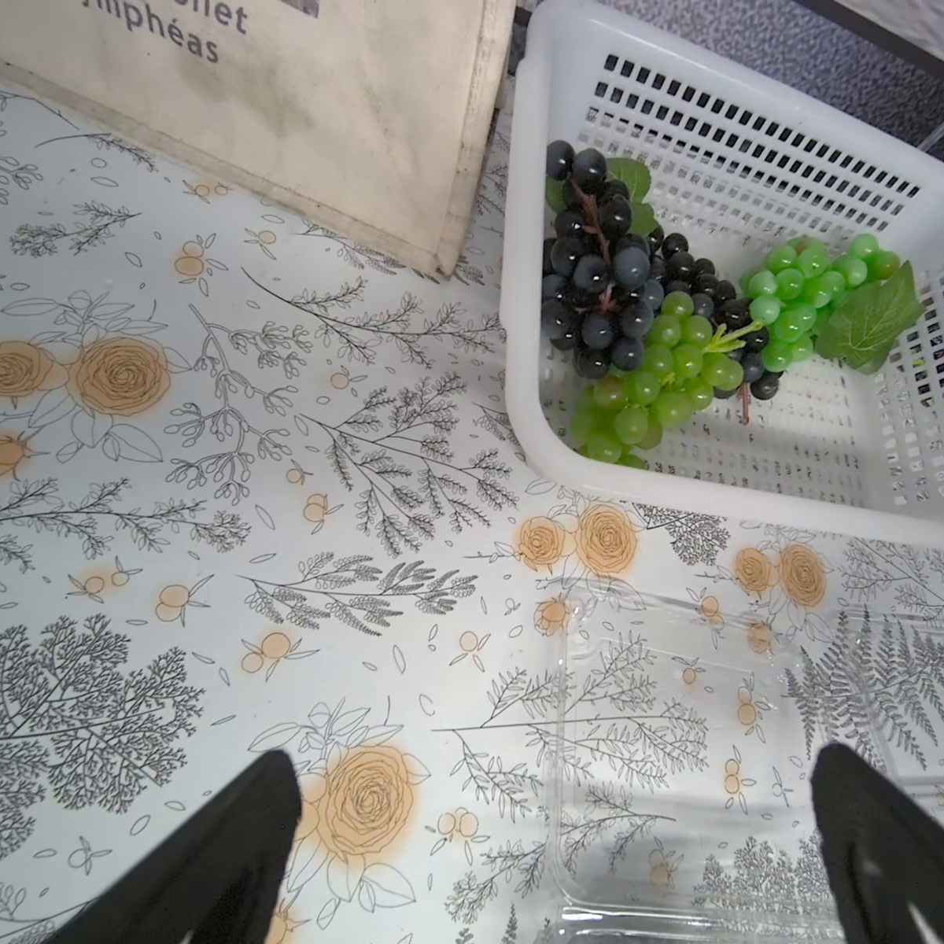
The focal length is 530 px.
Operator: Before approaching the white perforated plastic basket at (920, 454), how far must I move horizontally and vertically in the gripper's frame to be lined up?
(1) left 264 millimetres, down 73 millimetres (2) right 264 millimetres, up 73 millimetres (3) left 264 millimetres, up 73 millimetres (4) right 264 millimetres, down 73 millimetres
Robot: (4)
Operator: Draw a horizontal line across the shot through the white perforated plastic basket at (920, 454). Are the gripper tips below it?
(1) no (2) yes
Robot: (2)
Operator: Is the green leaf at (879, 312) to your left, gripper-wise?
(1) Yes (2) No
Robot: (2)
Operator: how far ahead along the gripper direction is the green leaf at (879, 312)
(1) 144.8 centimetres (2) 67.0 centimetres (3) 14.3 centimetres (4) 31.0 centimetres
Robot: (4)
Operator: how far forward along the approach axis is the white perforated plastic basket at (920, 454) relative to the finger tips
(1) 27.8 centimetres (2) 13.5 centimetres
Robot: (1)
